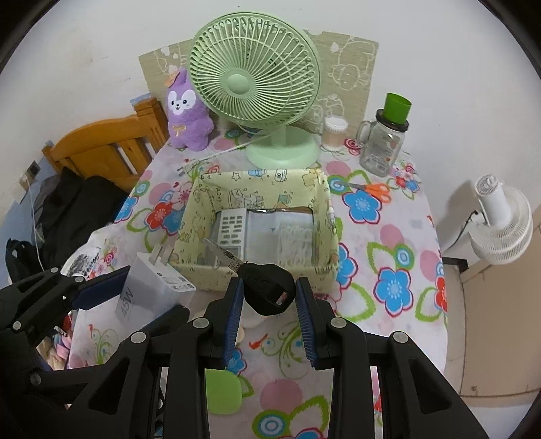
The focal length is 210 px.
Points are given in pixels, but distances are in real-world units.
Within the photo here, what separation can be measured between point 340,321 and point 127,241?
0.433 metres

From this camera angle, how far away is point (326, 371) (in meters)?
0.236

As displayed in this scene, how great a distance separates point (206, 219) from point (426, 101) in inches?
23.04

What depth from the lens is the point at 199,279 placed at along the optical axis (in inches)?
9.87

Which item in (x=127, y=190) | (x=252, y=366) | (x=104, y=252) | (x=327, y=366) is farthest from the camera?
(x=127, y=190)

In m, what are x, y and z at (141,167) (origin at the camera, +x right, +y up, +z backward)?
(-0.501, 0.250, -0.679)

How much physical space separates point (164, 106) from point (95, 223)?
54.2cm

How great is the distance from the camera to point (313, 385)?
226 mm

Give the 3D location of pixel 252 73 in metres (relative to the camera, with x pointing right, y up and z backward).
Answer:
(-0.021, 0.210, -0.217)

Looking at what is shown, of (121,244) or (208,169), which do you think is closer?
(121,244)

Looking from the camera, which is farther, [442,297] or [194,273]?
[442,297]

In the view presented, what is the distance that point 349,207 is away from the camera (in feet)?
1.234

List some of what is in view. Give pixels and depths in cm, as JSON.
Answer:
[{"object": "remote", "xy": [232, 230], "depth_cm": 32.7}, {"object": "black-headed key", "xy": [267, 287], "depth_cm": 12.0}, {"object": "box", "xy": [257, 190], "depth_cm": 32.0}]

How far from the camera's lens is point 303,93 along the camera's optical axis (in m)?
0.247

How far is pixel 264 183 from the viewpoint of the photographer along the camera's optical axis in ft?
1.013

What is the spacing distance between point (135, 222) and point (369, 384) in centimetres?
47.3

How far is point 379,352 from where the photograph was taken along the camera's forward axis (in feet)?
0.203

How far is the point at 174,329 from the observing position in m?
0.105
